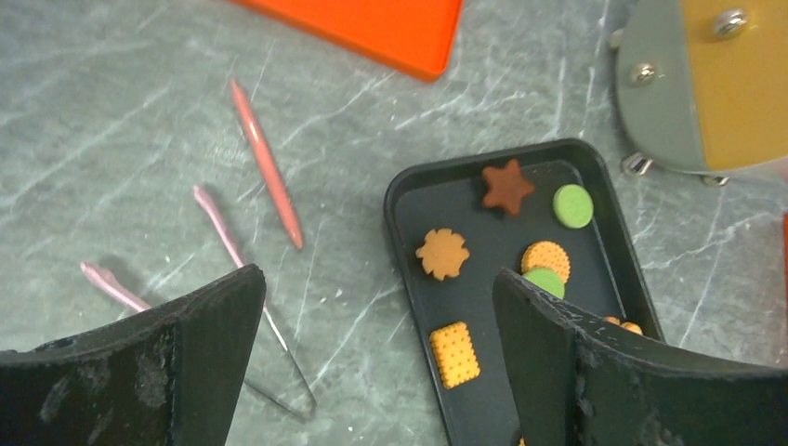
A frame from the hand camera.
[request] how far left or right do the fingers have to go to be in line with the green round at (572, 204)
[reply] Right by 7 inches.
[request] left/right distance from the fingertips to the star at (510, 186)
[reply] Right by 4 inches.
[request] How much does the wrist need to advance for the fingertips to be even with the green round at (572, 204)?
[reply] 7 inches.
[request] What forward advance puts the fingertips level with the star at (510, 186)?
[reply] 7 inches.
[request] Looking down from my wrist, is the baking tray at (436, 192) off to my left? Return a boolean.
[reply] False
